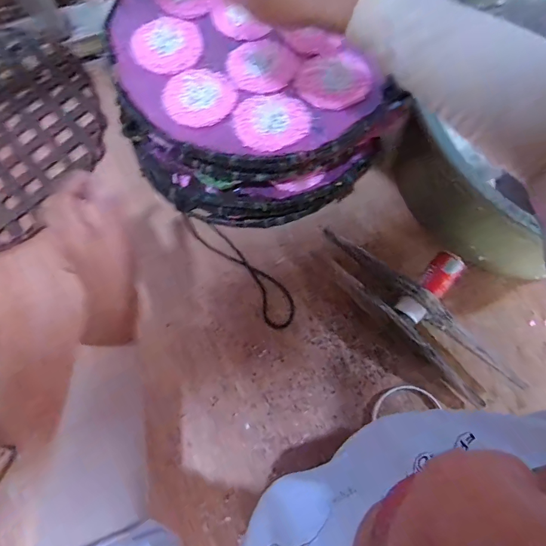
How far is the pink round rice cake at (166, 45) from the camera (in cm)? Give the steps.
Opposite edges: (129, 45), (203, 45)
Physical size ≈ 8.8 cm
Size in pixels = 203 − 129 = 74 px
Focal length ≈ 380 px
Depth = focal length × physical size / size in pixels = 380 × 8.8 / 74 = 45.2 cm
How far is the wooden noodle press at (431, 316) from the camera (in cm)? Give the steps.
Opposite edges: (323, 229), (525, 387)
Physical size ≈ 31.0 cm
Size in pixels = √((525 − 323)² + (387 − 229)²) = 256 px
Depth = focal length × physical size / size in pixels = 380 × 31.0 / 256 = 46.0 cm
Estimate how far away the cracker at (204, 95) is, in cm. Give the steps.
Opposite edges: (161, 98), (237, 98)
Physical size ≈ 8.5 cm
Size in pixels = 237 − 161 = 76 px
Depth = focal length × physical size / size in pixels = 380 × 8.5 / 76 = 42.5 cm
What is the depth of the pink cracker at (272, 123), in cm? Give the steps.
Opposite edges: (232, 122), (312, 122)
Physical size ≈ 8.7 cm
Size in pixels = 312 − 232 = 80 px
Depth = focal length × physical size / size in pixels = 380 × 8.7 / 80 = 41.3 cm
